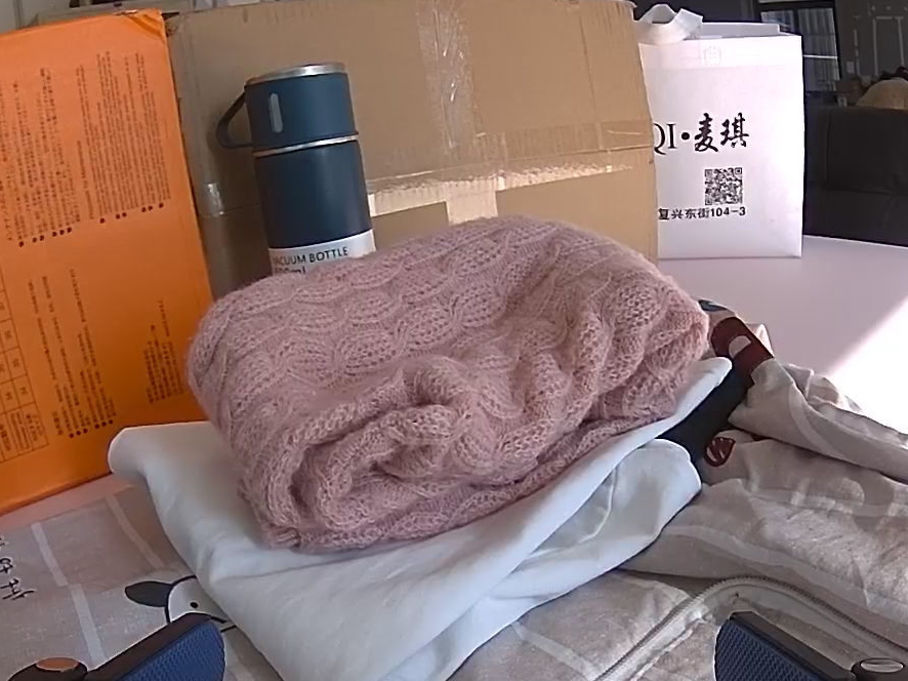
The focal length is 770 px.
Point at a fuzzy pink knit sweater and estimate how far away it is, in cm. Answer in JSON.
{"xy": [389, 395], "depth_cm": 25.2}
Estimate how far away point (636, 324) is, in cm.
28.3
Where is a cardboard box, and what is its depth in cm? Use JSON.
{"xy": [37, 205], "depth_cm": 39.2}
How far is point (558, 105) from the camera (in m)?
0.589
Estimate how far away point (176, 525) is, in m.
0.289
